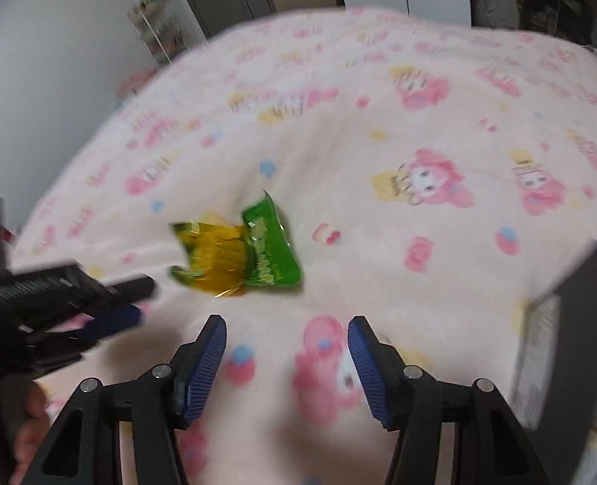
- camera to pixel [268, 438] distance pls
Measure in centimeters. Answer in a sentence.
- Pixel [268, 438] is at a depth of 15.1 cm.
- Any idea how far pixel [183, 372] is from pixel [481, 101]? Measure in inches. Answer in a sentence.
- Going straight from pixel [183, 372] to pixel [481, 101] covers 17.2 in.
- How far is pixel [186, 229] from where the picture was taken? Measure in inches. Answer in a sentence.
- The distance from the camera to pixel [186, 229] is 9.8 in.
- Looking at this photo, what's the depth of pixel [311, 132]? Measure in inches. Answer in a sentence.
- The camera is separated from pixel [311, 132] by 11.0 in.
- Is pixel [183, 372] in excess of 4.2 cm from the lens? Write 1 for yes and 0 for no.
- 1
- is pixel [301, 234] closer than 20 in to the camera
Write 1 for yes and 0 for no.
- 1
